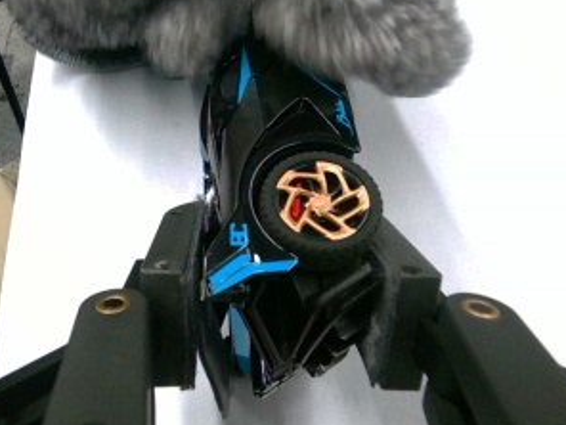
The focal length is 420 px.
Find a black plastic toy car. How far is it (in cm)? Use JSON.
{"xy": [293, 198], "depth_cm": 7.1}
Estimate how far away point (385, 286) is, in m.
0.065
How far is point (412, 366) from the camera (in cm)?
6.7
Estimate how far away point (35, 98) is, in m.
0.195
